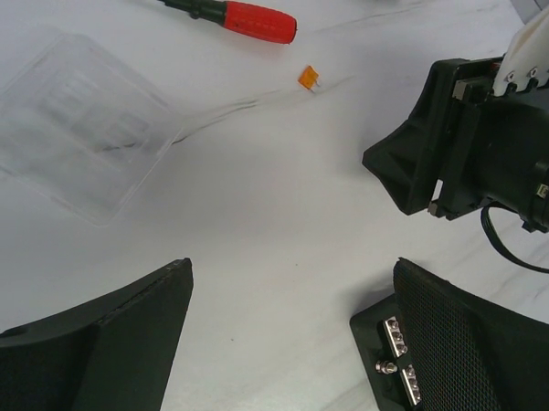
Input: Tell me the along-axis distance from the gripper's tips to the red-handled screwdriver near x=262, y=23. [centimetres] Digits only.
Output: 20.6
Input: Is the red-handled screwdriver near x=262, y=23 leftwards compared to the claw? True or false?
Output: true
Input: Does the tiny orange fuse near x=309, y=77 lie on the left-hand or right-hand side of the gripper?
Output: right
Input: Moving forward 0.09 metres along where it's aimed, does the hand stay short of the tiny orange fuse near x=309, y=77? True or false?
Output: true
